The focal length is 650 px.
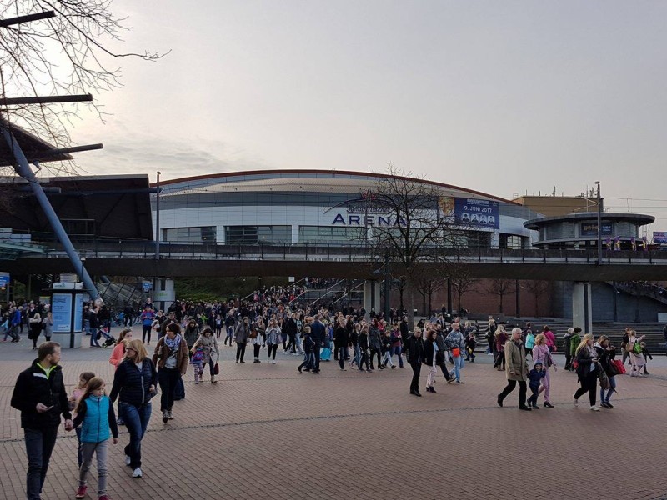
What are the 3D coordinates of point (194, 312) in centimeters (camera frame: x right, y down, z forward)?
(-906, 411, 4269)

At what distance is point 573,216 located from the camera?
72000mm

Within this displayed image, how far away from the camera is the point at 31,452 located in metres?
6.42

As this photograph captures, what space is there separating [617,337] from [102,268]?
129 feet

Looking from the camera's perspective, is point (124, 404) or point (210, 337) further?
point (210, 337)

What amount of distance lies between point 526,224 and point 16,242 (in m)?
57.2

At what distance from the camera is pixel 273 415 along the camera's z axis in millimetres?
12078

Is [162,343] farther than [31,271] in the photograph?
No

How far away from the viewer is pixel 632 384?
1886cm

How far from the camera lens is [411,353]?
49.9ft

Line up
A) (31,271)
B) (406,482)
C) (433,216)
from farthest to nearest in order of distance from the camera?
(433,216)
(31,271)
(406,482)

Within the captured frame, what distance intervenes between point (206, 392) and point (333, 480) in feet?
23.5

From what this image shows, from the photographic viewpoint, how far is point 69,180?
29.1ft

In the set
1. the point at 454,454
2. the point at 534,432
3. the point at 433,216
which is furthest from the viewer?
the point at 433,216

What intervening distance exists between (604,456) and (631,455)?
1.70 feet

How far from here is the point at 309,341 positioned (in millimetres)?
19203

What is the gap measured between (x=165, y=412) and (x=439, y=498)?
535cm

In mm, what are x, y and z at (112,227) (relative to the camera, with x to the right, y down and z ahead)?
(-21465, -2142, 63406)

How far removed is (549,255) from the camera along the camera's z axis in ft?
181

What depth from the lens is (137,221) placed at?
62375 millimetres

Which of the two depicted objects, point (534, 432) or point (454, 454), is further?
point (534, 432)

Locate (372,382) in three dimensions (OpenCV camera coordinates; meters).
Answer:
(1.04, 3.55, 17.58)

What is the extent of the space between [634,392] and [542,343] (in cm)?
576
